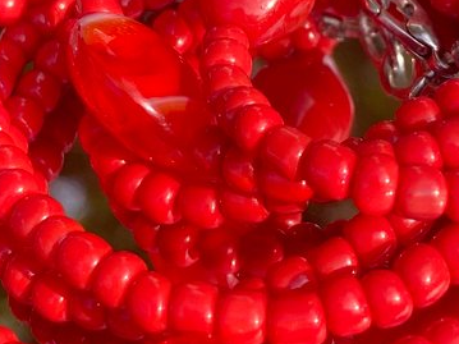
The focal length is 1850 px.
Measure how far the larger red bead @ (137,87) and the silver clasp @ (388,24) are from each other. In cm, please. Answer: 2.6 cm.
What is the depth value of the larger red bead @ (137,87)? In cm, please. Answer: 13.4 cm.
